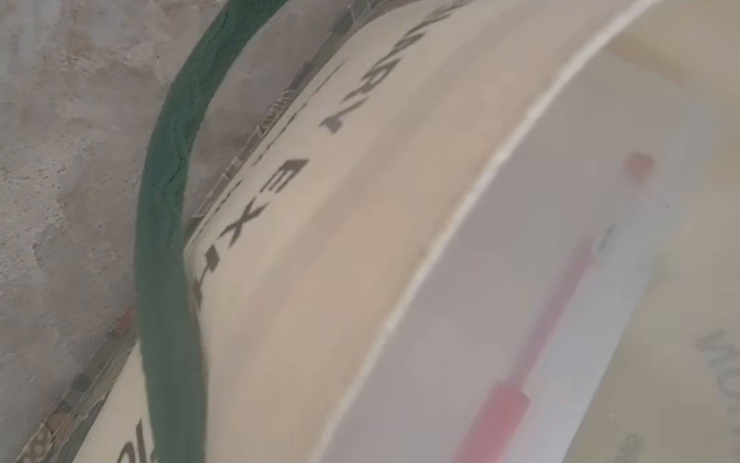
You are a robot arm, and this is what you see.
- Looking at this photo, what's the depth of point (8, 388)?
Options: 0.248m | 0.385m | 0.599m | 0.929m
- 0.248m
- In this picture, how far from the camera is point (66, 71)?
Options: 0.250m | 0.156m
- 0.250m
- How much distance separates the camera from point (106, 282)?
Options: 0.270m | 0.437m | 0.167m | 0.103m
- 0.270m
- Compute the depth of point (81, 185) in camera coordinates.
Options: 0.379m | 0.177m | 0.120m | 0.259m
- 0.259m
